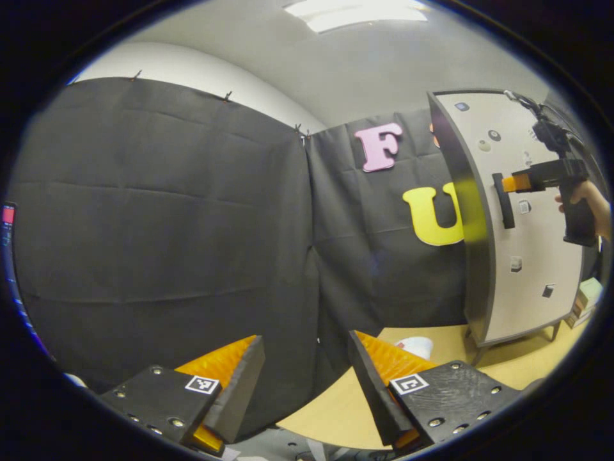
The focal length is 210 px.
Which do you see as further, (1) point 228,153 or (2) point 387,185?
(2) point 387,185

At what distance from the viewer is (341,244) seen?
1.118m

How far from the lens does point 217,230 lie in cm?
73.5

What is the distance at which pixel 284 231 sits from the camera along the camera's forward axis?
1036 mm

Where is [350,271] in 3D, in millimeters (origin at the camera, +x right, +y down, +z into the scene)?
(237, 252, 1082)

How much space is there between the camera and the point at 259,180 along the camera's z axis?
97.5 cm

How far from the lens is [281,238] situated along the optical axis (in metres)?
1.011

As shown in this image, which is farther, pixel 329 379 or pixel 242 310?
pixel 329 379

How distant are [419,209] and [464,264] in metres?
0.389

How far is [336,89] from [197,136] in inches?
87.87

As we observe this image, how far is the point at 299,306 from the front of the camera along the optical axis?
100.0 centimetres

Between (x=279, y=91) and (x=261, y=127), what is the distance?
159.3cm

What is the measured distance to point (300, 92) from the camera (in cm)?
209.4

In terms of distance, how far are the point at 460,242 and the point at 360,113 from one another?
2665mm

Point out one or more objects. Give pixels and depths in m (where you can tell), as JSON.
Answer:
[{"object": "handle", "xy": [504, 200]}, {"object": "black cloth wall", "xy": [167, 211], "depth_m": 0.578}, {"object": "light wooden tabletop", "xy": [346, 403]}]

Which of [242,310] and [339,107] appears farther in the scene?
[339,107]

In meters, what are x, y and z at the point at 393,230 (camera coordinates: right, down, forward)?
(0.446, 0.001, 0.986)

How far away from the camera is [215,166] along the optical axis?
769 millimetres
